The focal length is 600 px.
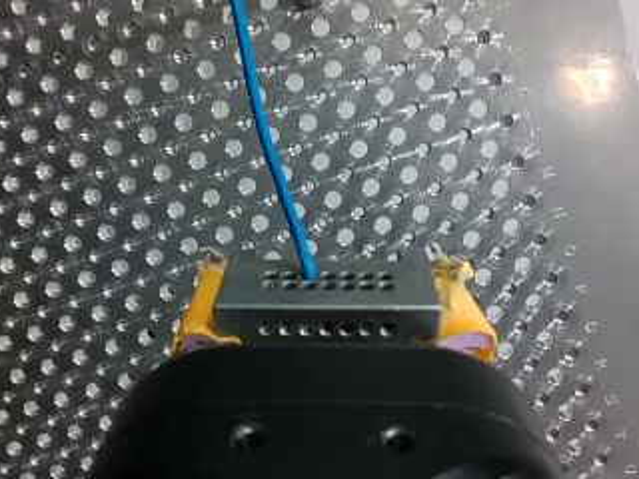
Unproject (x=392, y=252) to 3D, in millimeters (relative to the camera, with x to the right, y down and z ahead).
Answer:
(40, 7, 328)

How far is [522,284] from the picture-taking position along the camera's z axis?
0.321 meters

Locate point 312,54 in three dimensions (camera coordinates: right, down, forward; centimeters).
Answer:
(-0.4, -9.6, 31.7)

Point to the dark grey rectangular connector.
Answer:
[324, 300]

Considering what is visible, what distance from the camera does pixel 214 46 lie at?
308mm

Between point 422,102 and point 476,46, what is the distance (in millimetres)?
37

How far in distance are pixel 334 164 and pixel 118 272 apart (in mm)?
130

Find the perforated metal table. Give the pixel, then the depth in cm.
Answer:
(54, 200), 32.3 cm

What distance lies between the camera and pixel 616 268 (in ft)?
1.031

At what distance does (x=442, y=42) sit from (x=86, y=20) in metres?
0.180

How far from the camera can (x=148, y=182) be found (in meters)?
0.318

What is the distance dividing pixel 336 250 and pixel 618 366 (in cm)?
16.4

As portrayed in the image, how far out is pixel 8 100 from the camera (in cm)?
31.9

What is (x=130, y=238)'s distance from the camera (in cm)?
32.2

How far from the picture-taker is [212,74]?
1.017ft

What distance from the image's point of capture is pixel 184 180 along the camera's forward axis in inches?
12.56
